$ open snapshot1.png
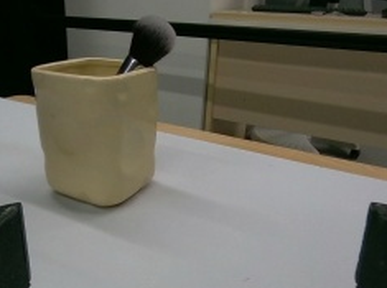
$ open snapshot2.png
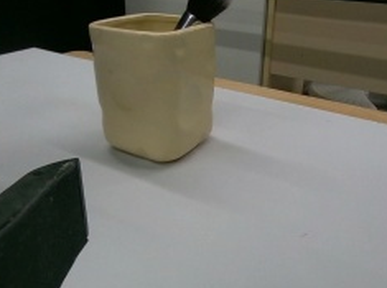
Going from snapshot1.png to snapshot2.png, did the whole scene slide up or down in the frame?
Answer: Up.
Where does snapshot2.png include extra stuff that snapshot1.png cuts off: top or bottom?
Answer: Bottom.
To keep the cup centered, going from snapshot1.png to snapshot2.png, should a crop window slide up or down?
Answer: Up.
